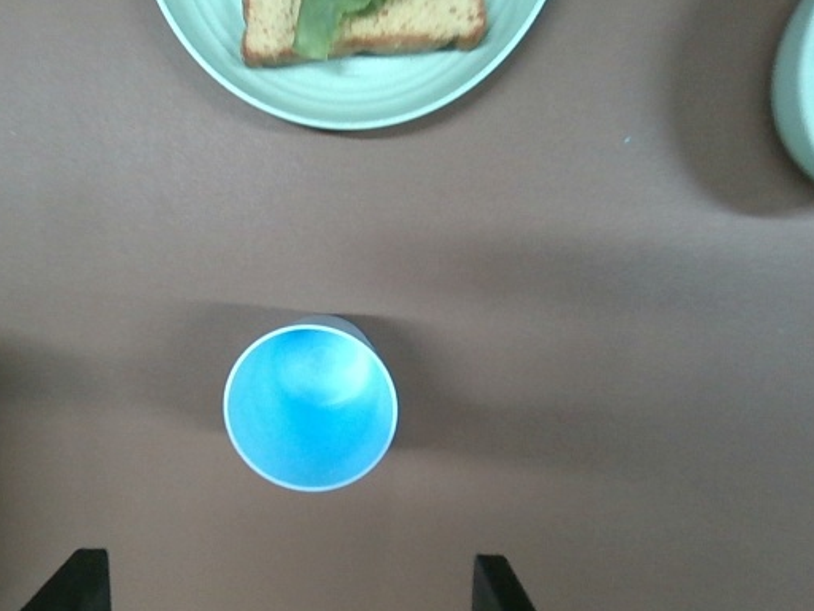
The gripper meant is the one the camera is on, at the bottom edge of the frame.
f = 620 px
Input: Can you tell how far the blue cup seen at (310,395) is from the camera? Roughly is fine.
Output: I'd estimate 35 centimetres.
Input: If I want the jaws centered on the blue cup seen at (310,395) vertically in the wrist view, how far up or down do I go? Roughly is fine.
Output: Approximately 2 centimetres up.
